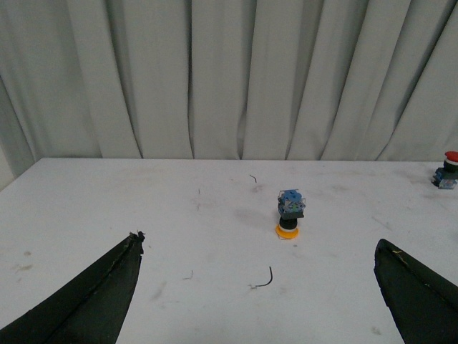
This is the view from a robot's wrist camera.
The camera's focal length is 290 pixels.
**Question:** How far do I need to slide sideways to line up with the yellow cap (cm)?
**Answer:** 8.1 right

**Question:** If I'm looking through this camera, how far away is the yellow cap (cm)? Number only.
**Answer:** 46.7

